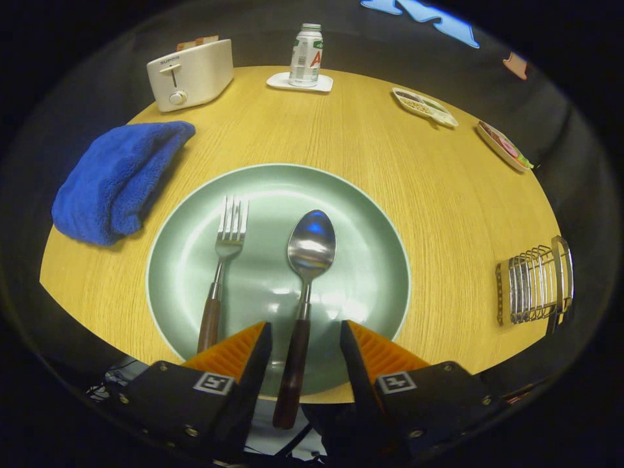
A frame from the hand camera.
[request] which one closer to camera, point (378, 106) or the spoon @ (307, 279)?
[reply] The spoon @ (307, 279), I think.
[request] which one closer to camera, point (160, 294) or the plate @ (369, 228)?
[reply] Point (160, 294), I think.
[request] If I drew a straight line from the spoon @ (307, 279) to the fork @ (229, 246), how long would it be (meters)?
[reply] It's about 0.072 m.
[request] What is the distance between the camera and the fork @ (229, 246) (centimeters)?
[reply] Approximately 16.6 cm.
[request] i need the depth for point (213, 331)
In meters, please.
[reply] It's roughly 0.120 m from the lens.
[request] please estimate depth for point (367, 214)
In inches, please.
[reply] The depth is 7.1 in.
